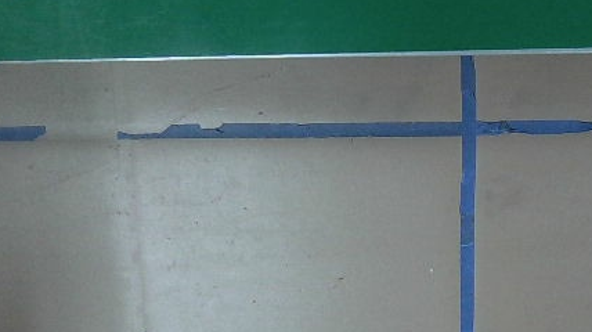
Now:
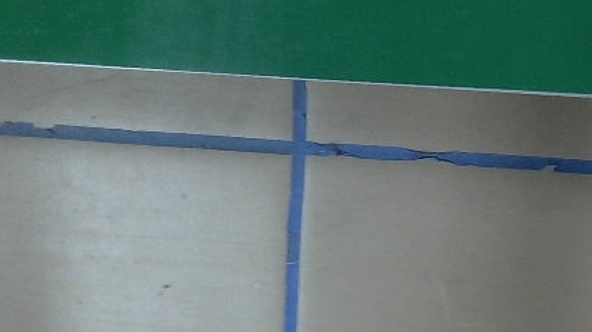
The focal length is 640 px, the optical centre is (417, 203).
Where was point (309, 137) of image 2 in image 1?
[478, 117]
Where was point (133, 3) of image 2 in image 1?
out of view
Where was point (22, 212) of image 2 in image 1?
[193, 215]
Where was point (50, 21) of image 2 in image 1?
[249, 14]
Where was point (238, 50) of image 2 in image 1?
[439, 28]
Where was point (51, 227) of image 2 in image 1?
[223, 228]
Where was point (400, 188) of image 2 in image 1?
[572, 161]
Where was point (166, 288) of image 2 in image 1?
[341, 280]
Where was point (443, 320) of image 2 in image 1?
out of view
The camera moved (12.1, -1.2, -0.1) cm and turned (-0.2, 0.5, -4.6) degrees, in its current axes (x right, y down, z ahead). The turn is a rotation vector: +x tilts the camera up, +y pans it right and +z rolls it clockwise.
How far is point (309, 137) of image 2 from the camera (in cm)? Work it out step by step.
In image 1: (478, 117)
Lens distortion: small
Corrected for the turn = (478, 117) rotated by (0.2, -0.5, 4.6) degrees = (479, 120)
Parallax in x = 479 - 309 = 170 px
Pixels from centre = 479 - 417 = 62 px
Depth = (focal length · move right - pixels from centre · move ahead) / parallax = (640 · 12.1 - 62 · (-0.1)) / 170 = (7744 - (-6.2)) / 170 = 7750.2 / 170 = 45.6 cm
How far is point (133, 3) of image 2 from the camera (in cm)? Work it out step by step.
In image 1: out of view, so can't triangulate
Depth ≈ 36.7 cm
